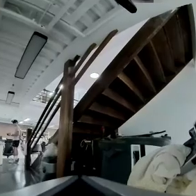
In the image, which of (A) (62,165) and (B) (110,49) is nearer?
(A) (62,165)

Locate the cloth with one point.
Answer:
(166,167)

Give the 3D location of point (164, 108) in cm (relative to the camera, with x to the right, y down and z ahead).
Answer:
(128.6, 13.9, 191.3)

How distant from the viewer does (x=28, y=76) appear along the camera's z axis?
7.922 feet

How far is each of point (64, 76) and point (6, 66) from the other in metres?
1.570

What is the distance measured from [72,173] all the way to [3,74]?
292.4 cm

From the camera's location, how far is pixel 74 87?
64.96 inches

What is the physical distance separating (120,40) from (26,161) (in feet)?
11.566

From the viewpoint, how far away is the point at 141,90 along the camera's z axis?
195.5cm

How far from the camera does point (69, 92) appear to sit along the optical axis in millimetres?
1557

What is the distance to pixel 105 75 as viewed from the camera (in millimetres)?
1327

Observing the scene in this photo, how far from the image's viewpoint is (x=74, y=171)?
150.5 cm

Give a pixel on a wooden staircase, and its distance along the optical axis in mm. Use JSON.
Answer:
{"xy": [130, 87], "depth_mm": 1567}

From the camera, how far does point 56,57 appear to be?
79.72 inches

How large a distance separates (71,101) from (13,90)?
285.5 cm

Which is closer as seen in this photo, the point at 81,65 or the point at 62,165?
the point at 62,165

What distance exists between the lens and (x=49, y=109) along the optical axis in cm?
190.7

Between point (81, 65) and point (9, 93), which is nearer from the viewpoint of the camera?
point (81, 65)

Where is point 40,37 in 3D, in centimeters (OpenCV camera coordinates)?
(-68.6, -82.4, 119.2)
